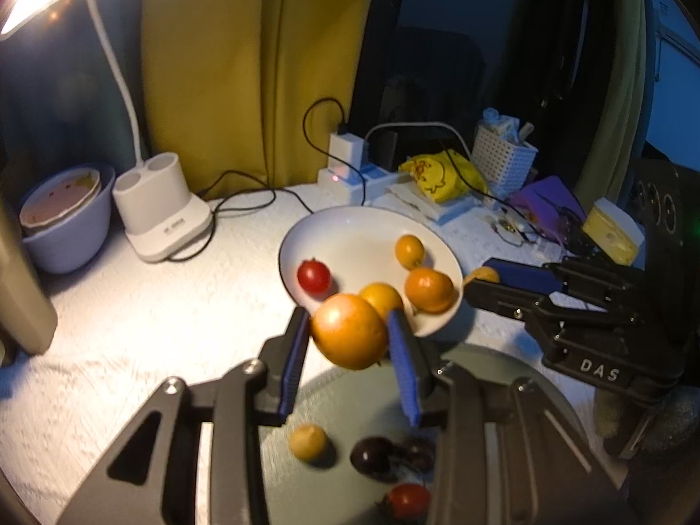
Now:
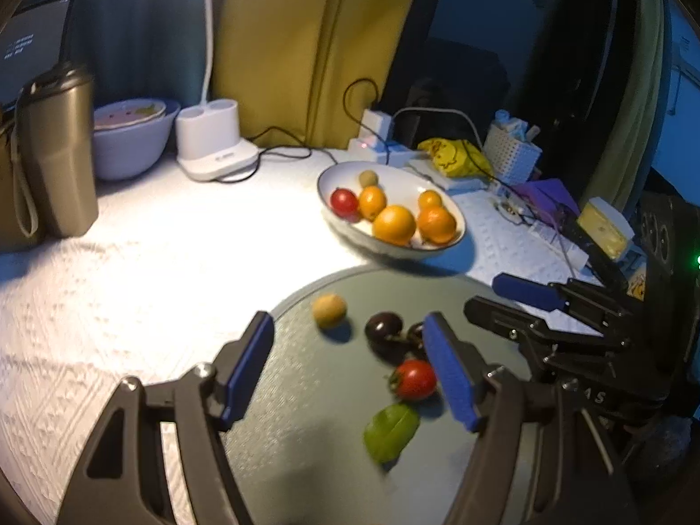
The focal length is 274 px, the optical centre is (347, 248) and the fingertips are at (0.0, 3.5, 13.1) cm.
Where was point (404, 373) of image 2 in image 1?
[398, 500]
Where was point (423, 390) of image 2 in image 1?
[418, 512]
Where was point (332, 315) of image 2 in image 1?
[312, 453]
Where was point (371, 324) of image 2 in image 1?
[356, 452]
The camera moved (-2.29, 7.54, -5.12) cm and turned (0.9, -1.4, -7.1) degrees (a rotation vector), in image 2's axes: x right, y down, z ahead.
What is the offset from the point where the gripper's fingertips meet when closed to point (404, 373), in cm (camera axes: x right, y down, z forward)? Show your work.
Same point in image 1: (398, 500)
Lens distortion: too large to triangulate
Depth ~ 14.9 cm
Right of the camera ~ 3.5 cm
Down from the camera ~ 7.5 cm
Offset = (right, down, depth) - fingertips = (3.5, 7.5, 14.9) - (0.0, 3.5, 13.1) = (3.5, 4.0, 1.8) cm
Between the fingers? no
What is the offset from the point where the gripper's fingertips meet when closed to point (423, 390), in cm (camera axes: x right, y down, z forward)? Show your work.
Same point in image 1: (418, 512)
Lens distortion: too large to triangulate
Depth ~ 14.3 cm
Right of the camera ~ 4.5 cm
Down from the camera ~ 8.4 cm
Offset = (right, down, depth) - fingertips = (4.5, 8.4, 14.3) - (0.0, 3.5, 13.1) = (4.5, 4.9, 1.2) cm
Between the fingers? no
